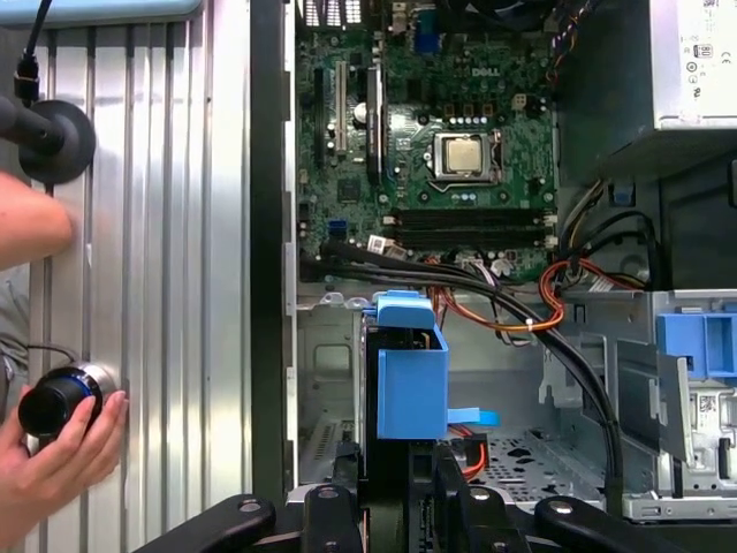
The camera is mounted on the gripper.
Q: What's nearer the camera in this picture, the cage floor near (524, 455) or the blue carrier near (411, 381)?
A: The blue carrier.
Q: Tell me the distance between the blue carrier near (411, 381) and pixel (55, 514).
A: 49.8 cm.
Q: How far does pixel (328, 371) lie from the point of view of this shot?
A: 43.9 cm.
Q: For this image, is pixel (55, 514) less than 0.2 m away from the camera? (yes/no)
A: No.
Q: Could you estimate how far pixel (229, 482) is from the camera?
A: 44.1 cm.
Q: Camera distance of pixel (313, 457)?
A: 33.0 cm.
